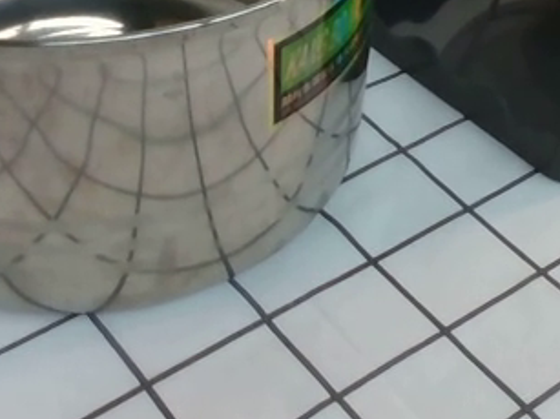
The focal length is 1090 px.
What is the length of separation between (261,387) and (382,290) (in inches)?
2.26

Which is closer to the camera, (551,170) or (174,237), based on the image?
(174,237)

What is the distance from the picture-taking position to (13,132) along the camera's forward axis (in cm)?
30.8

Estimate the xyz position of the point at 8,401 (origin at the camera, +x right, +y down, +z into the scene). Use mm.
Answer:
(-87, 62, 358)

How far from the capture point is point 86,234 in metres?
0.342

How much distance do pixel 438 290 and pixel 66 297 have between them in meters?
0.127

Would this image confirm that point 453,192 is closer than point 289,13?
No

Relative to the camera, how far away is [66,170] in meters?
0.320

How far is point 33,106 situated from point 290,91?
0.079 meters

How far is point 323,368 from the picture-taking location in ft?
1.187

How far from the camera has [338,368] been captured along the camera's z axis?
0.362 m

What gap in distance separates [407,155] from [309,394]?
4.60 inches

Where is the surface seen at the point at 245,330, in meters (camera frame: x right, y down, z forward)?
(-0.012, 0.041, 0.372)

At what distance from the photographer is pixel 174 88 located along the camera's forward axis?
1.001ft

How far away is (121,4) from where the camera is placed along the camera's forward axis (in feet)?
1.584

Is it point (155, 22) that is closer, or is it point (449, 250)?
point (449, 250)

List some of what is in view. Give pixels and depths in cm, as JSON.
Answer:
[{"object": "tray", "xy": [557, 61], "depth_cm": 46.5}]

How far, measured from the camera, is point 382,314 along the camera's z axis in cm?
37.6
